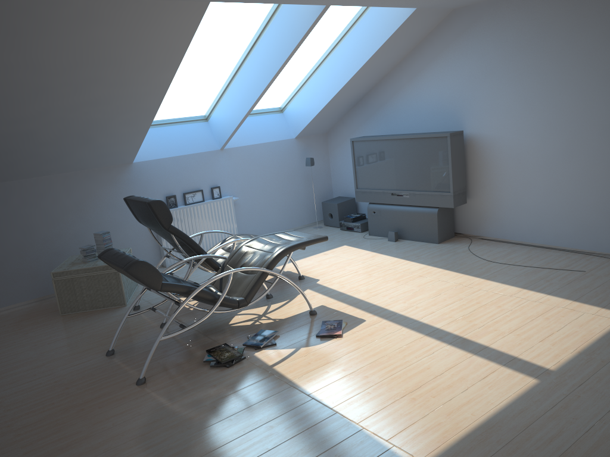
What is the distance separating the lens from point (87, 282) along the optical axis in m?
5.88

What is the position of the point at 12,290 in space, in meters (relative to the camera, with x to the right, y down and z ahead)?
(-3.52, 0.75, 6.36)

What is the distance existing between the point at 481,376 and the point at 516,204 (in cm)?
344

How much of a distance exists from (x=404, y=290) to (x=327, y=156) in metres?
4.14

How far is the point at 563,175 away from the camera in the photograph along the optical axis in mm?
5956

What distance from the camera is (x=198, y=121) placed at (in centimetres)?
786

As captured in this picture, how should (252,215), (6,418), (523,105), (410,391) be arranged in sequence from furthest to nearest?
(252,215) > (523,105) > (6,418) > (410,391)

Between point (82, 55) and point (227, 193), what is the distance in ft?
11.8

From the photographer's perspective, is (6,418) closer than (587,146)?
Yes

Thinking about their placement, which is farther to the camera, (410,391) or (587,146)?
(587,146)

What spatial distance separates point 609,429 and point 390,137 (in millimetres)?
4928

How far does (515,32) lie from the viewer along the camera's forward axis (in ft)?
19.8

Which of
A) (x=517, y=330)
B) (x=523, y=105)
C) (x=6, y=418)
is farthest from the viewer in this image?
(x=523, y=105)

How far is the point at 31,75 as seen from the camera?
15.1 feet

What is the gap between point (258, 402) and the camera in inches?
143

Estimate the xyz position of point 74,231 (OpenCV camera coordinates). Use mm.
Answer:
(-2931, 42, 6725)

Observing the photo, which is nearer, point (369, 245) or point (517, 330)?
point (517, 330)

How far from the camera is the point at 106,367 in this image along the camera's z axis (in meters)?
4.47

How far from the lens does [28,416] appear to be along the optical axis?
3806 millimetres

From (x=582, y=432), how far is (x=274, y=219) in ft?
20.1

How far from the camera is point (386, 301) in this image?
519 centimetres

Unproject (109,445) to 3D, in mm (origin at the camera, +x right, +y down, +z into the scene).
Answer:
(-1234, 1374, 3342)

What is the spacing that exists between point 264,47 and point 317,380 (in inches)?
166
